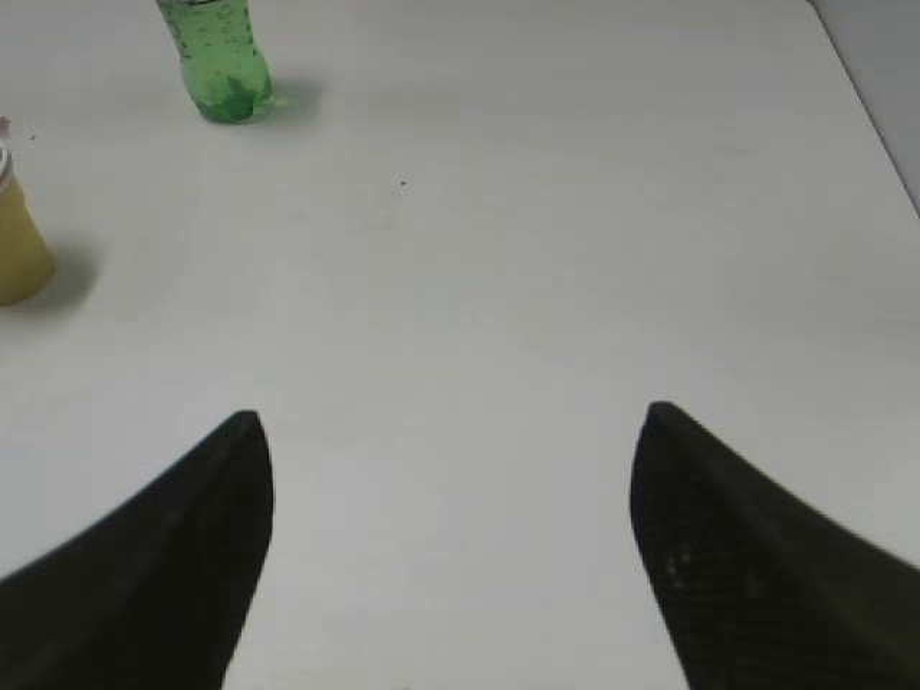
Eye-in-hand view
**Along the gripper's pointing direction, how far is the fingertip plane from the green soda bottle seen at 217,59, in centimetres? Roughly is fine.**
41 cm ahead.

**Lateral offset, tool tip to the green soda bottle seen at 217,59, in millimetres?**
Something like 151 mm to the left.

